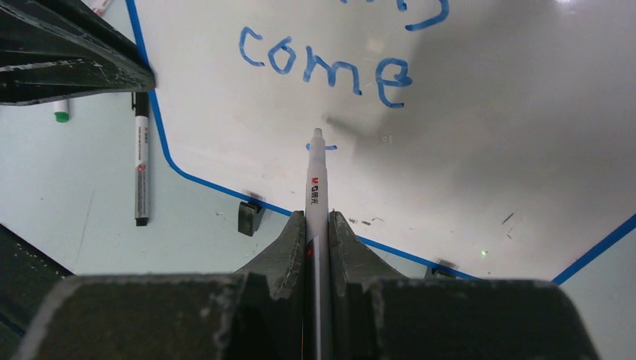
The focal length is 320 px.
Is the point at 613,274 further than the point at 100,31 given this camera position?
Yes

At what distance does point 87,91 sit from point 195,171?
89 mm

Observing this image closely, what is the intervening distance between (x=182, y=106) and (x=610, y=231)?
0.880 ft

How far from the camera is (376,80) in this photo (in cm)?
16.4

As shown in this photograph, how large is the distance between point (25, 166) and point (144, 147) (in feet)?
0.421

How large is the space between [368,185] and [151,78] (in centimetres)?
15.8

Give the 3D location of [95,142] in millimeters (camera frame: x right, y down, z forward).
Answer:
(-214, -37, 304)

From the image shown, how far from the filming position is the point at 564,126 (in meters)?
0.149

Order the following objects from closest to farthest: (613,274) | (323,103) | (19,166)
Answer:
(323,103) < (613,274) < (19,166)

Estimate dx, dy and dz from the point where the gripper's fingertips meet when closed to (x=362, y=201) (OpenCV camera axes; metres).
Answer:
(0.029, -0.004, 0.072)

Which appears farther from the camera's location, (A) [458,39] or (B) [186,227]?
(B) [186,227]

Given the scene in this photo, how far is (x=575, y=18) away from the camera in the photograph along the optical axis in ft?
0.404

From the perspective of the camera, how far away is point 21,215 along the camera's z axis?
30.3 cm

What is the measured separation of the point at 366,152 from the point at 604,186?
0.122 m

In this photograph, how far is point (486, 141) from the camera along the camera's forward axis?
0.544 feet

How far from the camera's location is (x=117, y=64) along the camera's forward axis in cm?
19.2

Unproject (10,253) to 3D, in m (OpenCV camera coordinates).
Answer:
(-0.289, 0.067, 0.298)

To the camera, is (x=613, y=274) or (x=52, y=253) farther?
(x=52, y=253)

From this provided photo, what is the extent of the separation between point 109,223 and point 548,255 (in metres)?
0.348

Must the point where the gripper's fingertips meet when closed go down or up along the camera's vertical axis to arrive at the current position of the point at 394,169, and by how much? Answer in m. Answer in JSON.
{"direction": "up", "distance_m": 0.025}

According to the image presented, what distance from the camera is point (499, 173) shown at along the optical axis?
0.575 feet

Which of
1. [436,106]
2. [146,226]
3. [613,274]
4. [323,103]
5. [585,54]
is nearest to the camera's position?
[585,54]

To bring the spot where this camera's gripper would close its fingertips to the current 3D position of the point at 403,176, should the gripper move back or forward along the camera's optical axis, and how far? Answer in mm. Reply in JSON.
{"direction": "forward", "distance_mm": 48}

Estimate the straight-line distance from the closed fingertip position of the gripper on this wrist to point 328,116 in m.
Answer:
0.067

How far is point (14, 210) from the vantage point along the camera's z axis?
30.5 centimetres

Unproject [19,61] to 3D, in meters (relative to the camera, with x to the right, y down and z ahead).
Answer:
(-0.165, -0.066, 0.175)

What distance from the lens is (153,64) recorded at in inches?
8.08
